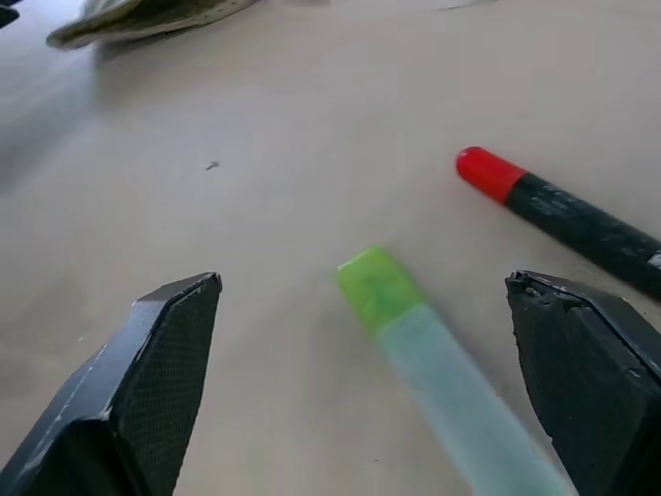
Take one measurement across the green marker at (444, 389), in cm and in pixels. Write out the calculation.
True size ≈ 2.0 cm
Edge pixels: (421, 408), (475, 366)
Apparent size = √((475 - 421)² + (408 - 366)²) = 68 px
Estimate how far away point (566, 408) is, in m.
0.073
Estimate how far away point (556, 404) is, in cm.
7.6
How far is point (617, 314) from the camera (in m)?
0.068
